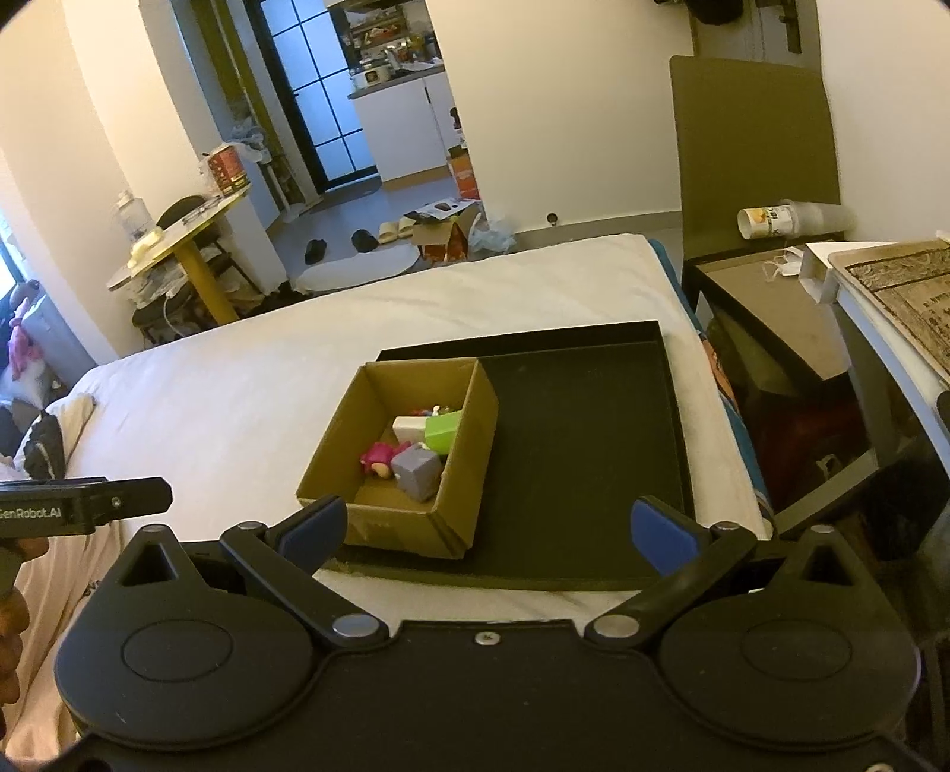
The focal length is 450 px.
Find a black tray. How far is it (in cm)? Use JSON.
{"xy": [588, 435], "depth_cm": 47.2}
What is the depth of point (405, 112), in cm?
223.7
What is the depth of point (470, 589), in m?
0.383
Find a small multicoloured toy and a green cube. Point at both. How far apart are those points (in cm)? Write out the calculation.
Small multicoloured toy: pixel (377, 459), depth ≈ 46.8 cm
Green cube: pixel (440, 427), depth ≈ 45.3 cm
Difference in the image plane ≈ 8.0 cm
Depth difference = 46.8 − 45.3 = 1.5 cm
Distance = √(difference in the image plane² + depth difference²) = √(8.0² + 1.5²) = 8.1 cm
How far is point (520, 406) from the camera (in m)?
0.526
